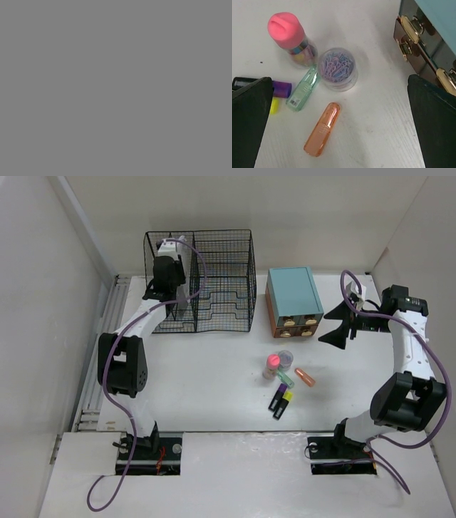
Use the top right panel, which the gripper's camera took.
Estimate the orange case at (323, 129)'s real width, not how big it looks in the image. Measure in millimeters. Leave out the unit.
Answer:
26
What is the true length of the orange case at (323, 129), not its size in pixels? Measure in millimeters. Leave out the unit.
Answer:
86
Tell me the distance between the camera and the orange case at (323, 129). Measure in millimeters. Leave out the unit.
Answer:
360
